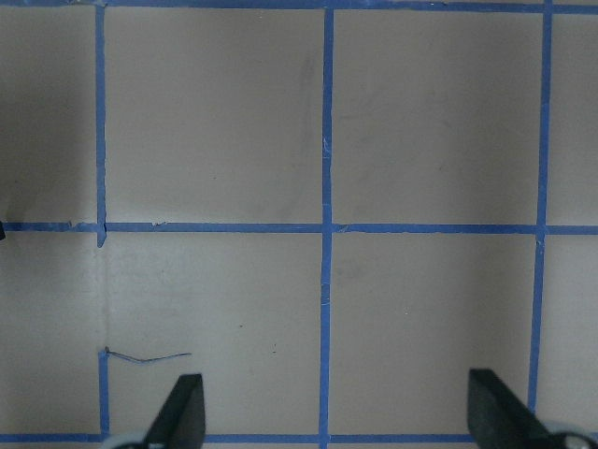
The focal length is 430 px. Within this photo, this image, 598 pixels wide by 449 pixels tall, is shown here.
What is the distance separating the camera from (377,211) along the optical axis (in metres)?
0.48

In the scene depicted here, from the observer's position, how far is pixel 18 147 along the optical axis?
0.47m

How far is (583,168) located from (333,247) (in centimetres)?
29.1

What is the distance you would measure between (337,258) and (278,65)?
21.9cm

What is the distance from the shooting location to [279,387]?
0.49 meters

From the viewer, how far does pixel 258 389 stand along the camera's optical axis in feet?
1.60

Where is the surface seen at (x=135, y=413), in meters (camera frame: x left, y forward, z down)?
(0.186, 0.489, 0.213)

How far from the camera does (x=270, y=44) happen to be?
1.529ft

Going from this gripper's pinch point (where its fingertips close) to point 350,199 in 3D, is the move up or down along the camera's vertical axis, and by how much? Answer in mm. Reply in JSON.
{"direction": "up", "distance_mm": 85}

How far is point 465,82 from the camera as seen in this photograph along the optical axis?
18.60 inches

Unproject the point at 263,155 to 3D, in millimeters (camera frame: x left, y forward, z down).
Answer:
(40, 473, -75)

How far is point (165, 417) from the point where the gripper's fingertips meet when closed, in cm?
6.5

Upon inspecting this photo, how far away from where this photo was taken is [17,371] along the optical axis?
19.03 inches

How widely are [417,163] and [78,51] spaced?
1.257ft

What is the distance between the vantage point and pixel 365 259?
483 mm

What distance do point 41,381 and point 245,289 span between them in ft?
0.82

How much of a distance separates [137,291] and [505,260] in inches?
16.16

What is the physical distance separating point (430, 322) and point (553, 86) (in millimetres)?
293

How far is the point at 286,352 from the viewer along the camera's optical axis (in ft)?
1.60

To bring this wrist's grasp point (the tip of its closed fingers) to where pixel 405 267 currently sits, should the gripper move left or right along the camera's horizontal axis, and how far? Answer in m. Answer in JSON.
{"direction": "right", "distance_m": 0.105}

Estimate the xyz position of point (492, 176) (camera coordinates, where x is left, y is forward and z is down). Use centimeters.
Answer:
(-21.2, 47.9, -5.3)

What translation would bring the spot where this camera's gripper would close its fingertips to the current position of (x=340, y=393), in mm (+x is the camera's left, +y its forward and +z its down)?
(-33, 331, 133)
